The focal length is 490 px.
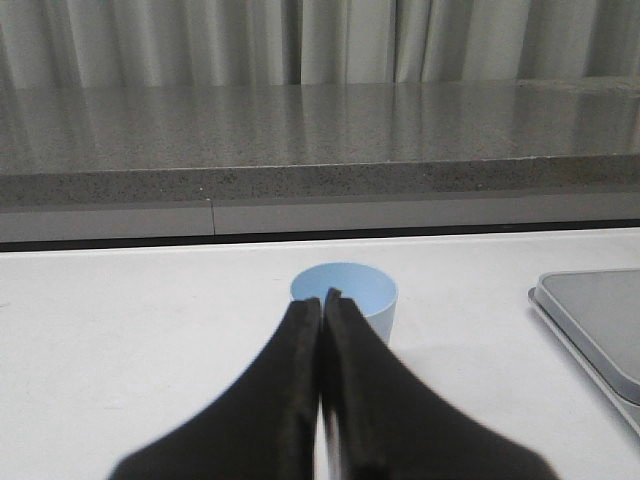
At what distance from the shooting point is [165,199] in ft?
1.84

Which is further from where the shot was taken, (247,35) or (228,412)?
(247,35)

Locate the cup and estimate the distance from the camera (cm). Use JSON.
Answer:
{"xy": [362, 292], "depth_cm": 37.7}

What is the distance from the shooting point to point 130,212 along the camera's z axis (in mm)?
581

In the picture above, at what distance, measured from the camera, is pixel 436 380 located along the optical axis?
37.5 cm

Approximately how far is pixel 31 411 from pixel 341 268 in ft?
0.81

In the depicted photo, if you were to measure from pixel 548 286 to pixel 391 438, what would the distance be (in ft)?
1.34

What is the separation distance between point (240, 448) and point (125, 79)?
1209 millimetres

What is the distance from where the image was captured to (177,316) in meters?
0.46

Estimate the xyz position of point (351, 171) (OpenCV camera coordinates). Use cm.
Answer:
(3.5, -5.3, 55.9)

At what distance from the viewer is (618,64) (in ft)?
3.90

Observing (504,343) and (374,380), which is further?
(504,343)

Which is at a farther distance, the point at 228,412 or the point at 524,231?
the point at 524,231

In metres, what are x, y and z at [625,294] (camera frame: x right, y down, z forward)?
(0.253, 0.064, 0.410)

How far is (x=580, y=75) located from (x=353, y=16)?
55.8cm

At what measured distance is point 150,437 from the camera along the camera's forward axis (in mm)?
331

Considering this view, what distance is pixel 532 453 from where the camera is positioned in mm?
61

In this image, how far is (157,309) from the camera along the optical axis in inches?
18.49
